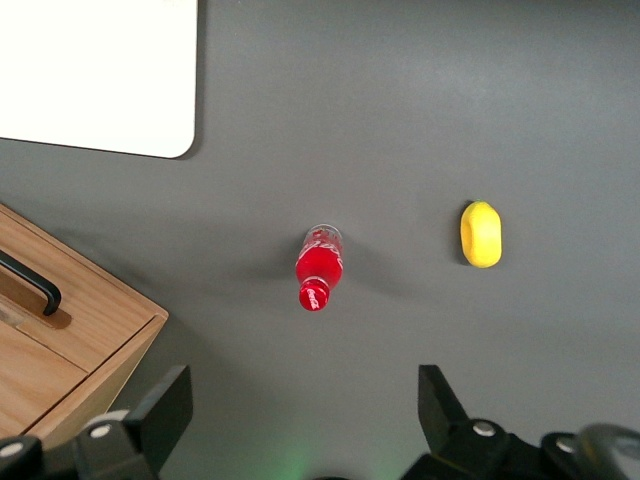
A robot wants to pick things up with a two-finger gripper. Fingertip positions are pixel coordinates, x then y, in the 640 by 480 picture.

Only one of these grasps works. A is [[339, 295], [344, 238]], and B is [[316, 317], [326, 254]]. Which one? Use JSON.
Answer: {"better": "B", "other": "slips"}

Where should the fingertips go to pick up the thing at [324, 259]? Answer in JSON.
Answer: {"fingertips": [[279, 286], [351, 290]]}

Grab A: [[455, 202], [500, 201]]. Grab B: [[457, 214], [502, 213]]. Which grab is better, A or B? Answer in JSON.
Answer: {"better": "B", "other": "slips"}

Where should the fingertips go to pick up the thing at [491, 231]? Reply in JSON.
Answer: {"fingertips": [[446, 237], [510, 226]]}

